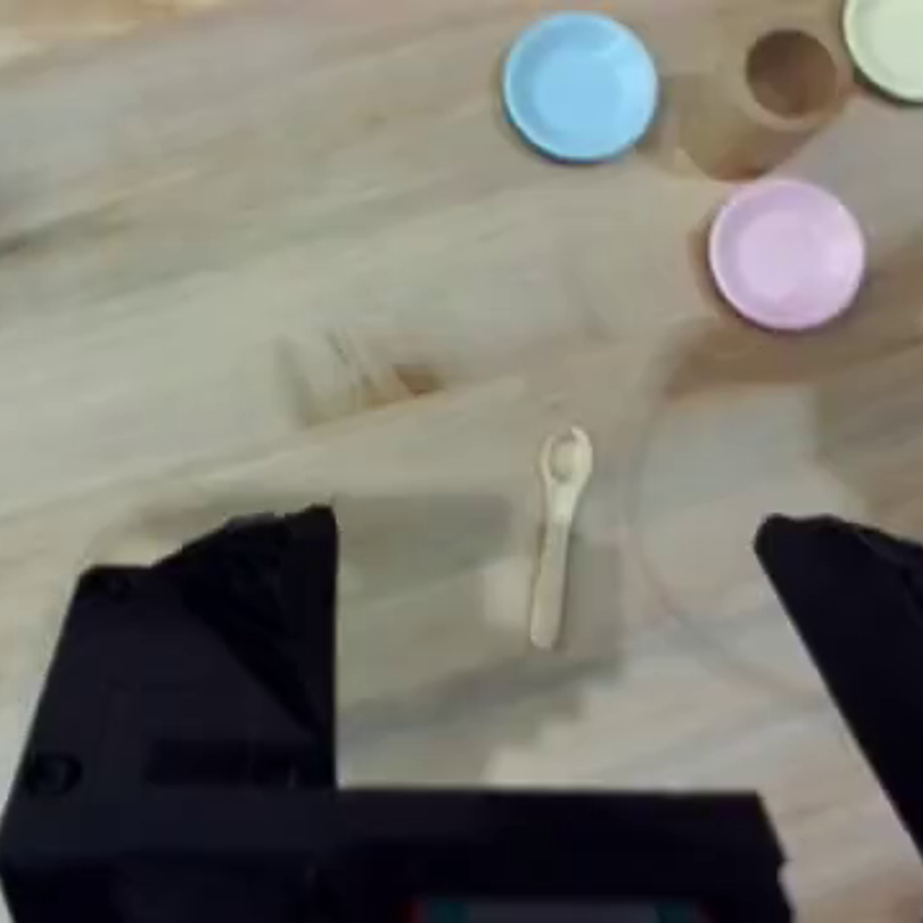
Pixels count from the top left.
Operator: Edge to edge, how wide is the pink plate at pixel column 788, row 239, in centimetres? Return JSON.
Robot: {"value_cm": 7.9}
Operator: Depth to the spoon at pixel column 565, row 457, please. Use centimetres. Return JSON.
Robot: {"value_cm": 46.8}
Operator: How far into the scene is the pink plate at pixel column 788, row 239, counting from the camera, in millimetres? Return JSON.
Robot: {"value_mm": 479}
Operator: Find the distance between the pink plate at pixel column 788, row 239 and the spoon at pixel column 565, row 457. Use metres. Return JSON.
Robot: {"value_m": 0.162}
